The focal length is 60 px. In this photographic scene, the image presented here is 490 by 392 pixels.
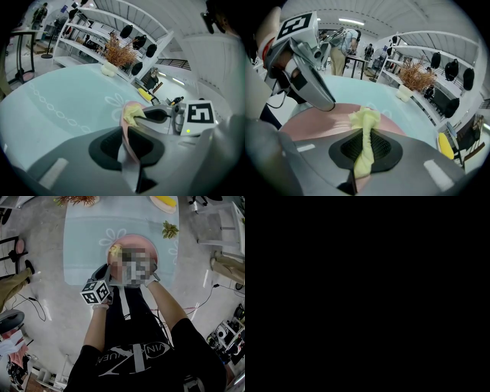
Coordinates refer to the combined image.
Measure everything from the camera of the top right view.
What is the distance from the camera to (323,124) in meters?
0.091

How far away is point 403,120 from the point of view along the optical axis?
0.626ft

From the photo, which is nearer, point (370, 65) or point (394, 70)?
point (370, 65)

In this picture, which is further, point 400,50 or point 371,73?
point 371,73

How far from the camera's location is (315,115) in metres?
0.084

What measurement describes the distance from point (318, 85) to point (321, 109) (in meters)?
0.037

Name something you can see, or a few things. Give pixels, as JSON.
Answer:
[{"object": "pink plate", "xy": [314, 122]}]

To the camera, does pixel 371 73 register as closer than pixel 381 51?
Yes

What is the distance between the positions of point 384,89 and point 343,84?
0.792 ft

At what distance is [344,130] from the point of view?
0.345ft

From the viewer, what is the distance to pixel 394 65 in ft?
14.425

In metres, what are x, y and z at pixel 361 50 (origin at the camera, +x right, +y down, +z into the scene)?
(-0.402, -3.231, 3.140)

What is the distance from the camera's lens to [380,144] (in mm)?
67

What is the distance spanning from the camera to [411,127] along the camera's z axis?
17.2 cm

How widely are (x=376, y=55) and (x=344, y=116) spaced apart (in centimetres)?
516.2

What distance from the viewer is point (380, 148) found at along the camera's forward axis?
0.214 feet

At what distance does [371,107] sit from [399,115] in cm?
12.0

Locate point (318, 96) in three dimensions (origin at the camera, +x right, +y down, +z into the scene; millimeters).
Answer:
(-68, -4, 67)
